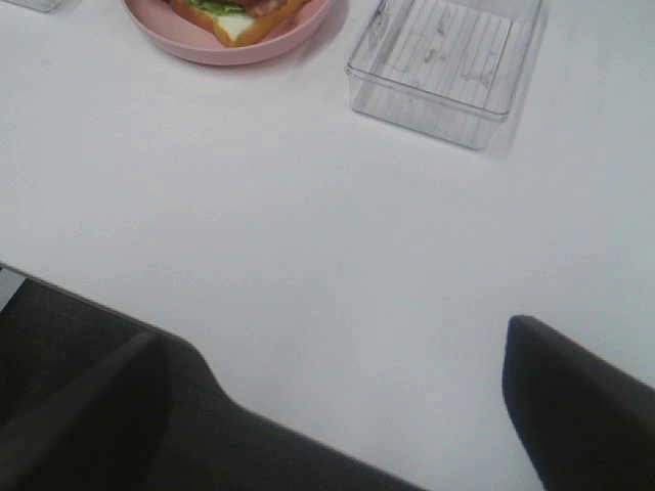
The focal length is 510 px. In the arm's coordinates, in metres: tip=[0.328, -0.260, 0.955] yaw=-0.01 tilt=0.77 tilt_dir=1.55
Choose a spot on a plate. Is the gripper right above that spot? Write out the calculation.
Plate: at (180, 38)
Where the gripper would land: (313, 414)
Offset right in the picture ~ -0.126 m
Offset up in the picture ~ 0.329 m
Picture right, in the arm's axes = (cos(yaw), sin(yaw)) = (cos(-0.01), sin(-0.01)) = (1.000, -0.010)
Picture up, in the arm's axes = (-sin(yaw), cos(yaw)) = (0.010, 1.000)
Move = offset right * picture right + offset up * picture up = -0.126 * (1.000, -0.010) + 0.329 * (0.010, 1.000) = (-0.123, 0.330) m
Goal = tip + move = (0.328, -0.260) + (-0.123, 0.330) = (0.205, 0.070) m
Distance to move = sqrt((-0.123)**2 + 0.330**2) = 0.352 m
Lined up (within 0.02 m)? 0.352 >= 0.02, so no
